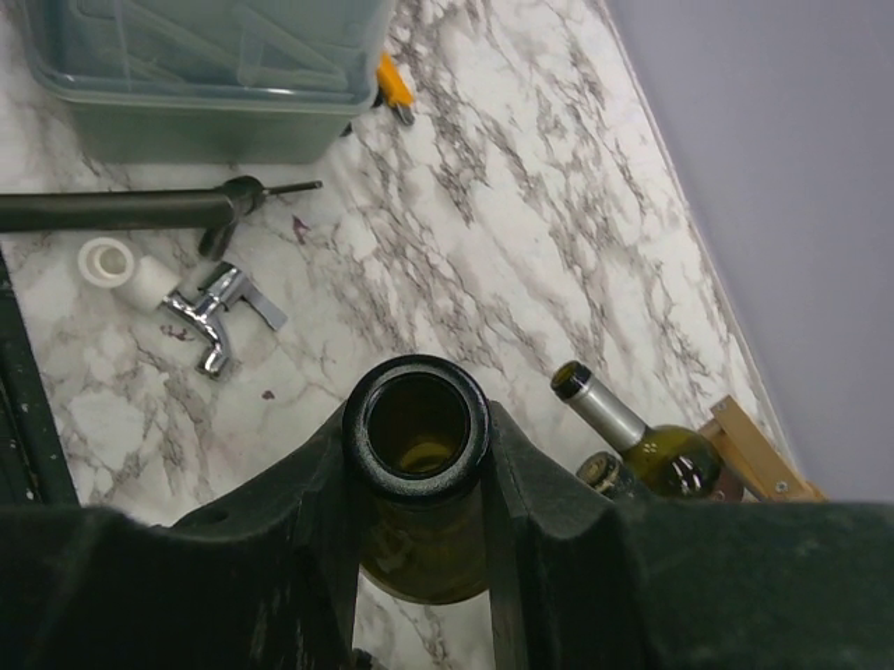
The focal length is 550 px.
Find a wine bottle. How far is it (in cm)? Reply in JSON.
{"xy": [675, 461], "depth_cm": 38.1}
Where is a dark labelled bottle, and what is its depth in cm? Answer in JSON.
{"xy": [416, 415], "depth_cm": 12.6}
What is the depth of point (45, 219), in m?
0.371
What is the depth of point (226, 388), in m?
0.424
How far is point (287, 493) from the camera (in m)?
0.085
